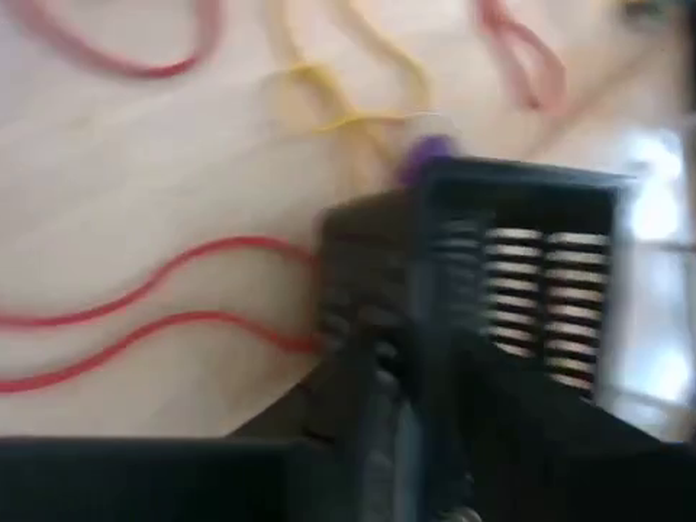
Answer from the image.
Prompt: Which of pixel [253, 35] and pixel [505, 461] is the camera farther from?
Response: Pixel [253, 35]

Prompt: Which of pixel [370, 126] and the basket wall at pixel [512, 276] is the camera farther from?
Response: Pixel [370, 126]

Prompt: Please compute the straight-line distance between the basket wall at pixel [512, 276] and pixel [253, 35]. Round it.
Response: About 10 cm

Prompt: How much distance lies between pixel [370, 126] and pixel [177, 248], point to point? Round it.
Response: About 8 cm

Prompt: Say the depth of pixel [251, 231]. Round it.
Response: About 14 cm

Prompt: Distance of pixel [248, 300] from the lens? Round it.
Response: About 14 cm

